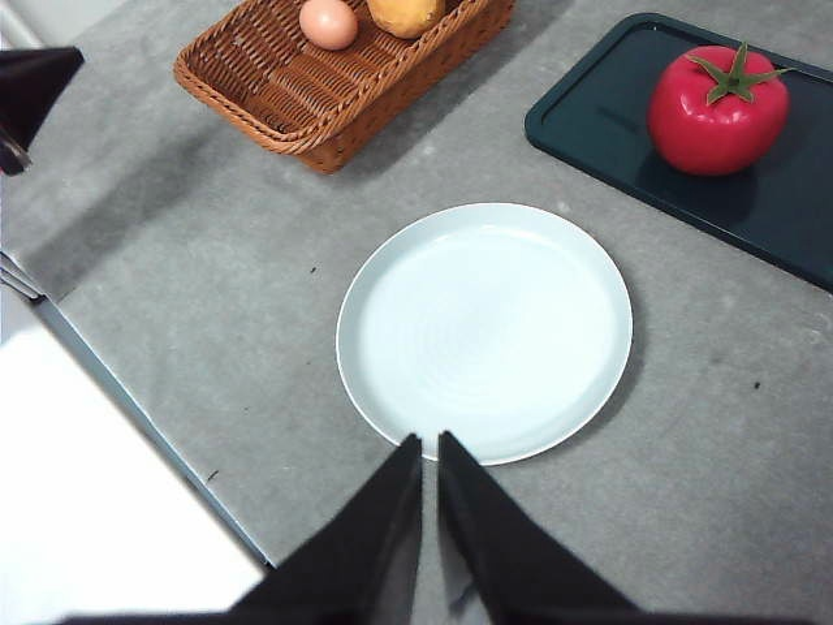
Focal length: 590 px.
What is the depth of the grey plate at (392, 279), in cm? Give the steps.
Physical span ≈ 18.5 cm
Edges: (344, 298), (625, 363)
Span in pixels = √((625 − 344)² + (363 − 298)²) = 288 px
Depth = focal length × physical span ÷ span in pixels = 590 × 18.5 ÷ 288 = 37.9 cm
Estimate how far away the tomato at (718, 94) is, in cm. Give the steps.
Physical span ≈ 7.9 cm
Edges: (718, 46), (718, 175)
Span in pixels = 175 − 46 = 129 px
Depth = focal length × physical span ÷ span in pixels = 590 × 7.9 ÷ 129 = 36.1 cm
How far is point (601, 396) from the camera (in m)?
0.332
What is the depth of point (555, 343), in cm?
36.5
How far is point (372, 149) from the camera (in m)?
0.489
